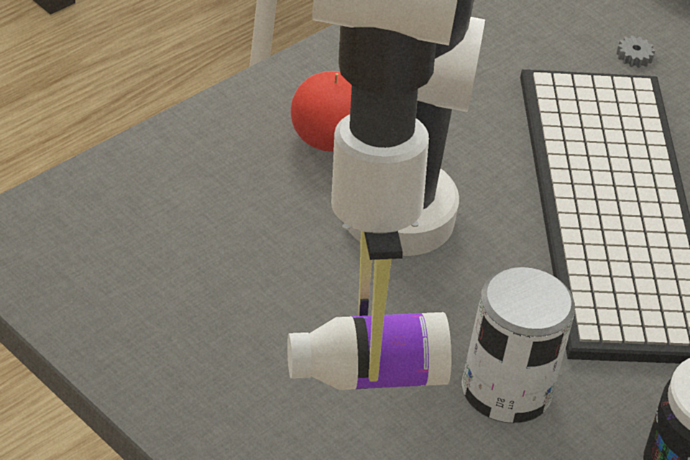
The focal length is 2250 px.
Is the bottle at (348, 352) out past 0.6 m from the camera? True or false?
true
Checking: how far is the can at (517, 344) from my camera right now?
1.73 m
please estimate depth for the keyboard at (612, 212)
1.97 m
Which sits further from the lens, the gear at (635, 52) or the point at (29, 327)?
the gear at (635, 52)
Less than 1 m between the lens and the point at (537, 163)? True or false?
false
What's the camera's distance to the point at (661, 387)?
1.85 m
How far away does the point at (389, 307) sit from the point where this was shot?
1.88 m
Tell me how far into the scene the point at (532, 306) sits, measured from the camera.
1.74 m
